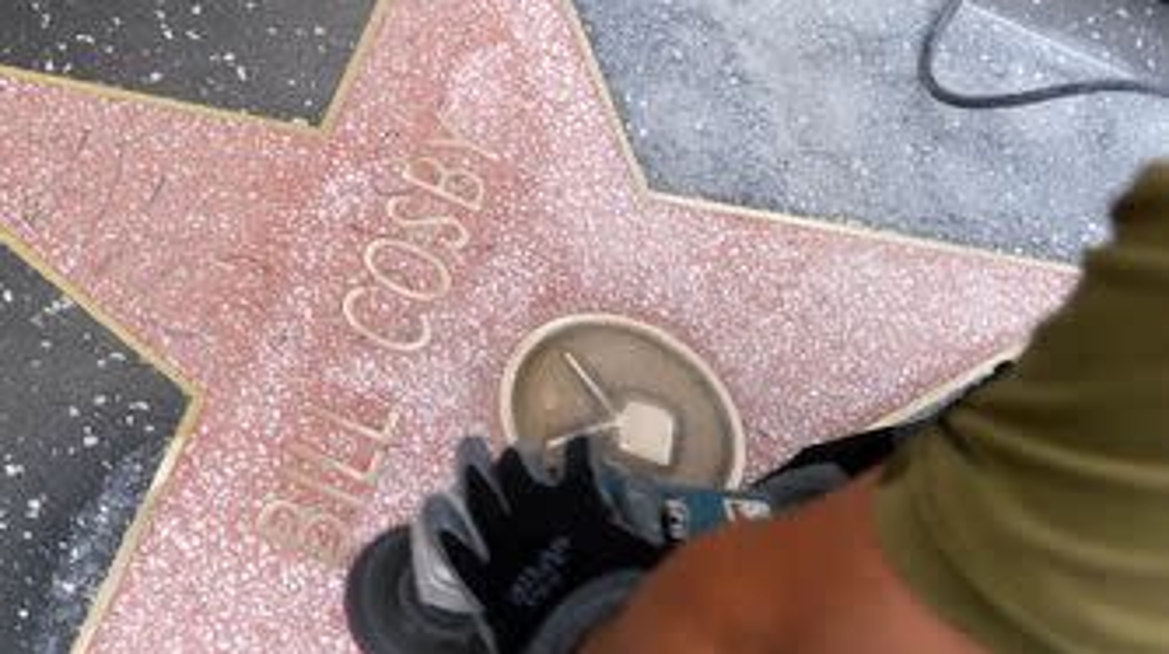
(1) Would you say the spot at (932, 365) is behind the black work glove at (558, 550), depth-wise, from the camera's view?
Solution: yes
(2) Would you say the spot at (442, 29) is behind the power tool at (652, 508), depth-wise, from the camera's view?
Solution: yes
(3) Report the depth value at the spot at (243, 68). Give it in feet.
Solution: I'd estimate 4.8 ft.
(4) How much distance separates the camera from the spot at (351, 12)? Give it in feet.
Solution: 5.0 ft, roughly.
